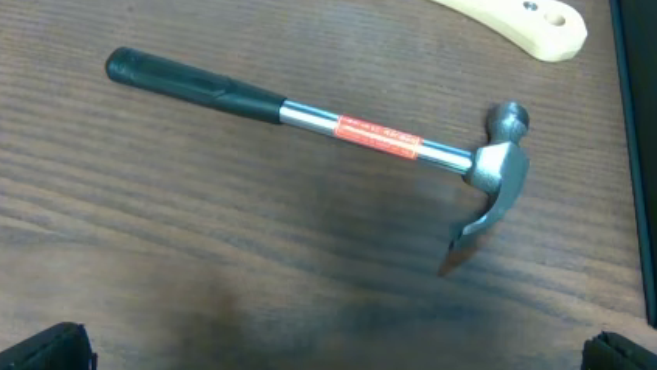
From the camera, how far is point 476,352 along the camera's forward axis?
6.89 inches

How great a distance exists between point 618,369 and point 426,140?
0.427 feet

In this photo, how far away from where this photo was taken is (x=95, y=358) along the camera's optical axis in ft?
0.573

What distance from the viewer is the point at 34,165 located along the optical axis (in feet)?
0.680

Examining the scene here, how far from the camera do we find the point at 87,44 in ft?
0.779

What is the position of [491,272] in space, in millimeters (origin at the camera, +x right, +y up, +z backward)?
(62, -33, -189)

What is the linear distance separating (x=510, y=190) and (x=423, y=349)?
2.73 inches

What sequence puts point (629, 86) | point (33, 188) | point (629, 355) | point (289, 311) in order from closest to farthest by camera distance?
1. point (629, 355)
2. point (289, 311)
3. point (33, 188)
4. point (629, 86)

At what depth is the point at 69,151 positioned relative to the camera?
0.210 meters

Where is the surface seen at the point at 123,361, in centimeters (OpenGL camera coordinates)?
(-6.9, -6.0, -17.3)

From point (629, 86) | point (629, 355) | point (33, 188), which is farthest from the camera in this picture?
point (629, 86)

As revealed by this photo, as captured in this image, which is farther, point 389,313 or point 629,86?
point 629,86

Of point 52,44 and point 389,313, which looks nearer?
point 389,313

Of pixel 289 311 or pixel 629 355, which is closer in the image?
pixel 629 355

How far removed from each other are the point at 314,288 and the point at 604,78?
0.170 m

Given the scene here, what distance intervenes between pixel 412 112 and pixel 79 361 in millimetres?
166

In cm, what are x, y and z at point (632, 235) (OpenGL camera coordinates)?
(12.1, -2.0, -19.7)

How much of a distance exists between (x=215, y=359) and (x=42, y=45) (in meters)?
0.169

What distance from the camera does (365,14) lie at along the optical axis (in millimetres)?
250

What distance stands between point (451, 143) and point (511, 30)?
7.0 cm

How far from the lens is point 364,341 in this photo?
176 mm

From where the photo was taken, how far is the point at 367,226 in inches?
7.74

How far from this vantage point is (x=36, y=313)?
180mm
